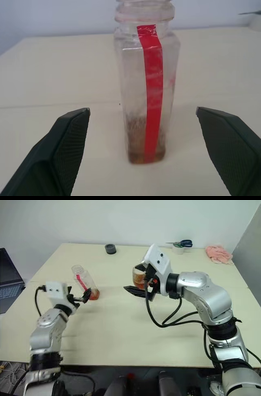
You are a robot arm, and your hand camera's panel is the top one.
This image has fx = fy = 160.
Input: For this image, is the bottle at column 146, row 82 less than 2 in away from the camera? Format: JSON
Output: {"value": false}
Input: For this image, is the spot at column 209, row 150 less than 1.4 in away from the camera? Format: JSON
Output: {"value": false}
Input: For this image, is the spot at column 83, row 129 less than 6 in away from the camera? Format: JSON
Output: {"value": true}
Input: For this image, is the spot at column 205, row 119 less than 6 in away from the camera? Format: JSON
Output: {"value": true}
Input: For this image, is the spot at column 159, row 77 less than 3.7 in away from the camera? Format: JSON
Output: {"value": false}
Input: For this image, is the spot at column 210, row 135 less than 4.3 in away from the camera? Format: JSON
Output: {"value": true}
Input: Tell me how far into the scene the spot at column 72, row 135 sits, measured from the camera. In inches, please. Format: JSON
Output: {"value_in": 2.9}
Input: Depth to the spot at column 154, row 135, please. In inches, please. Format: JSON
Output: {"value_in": 6.4}
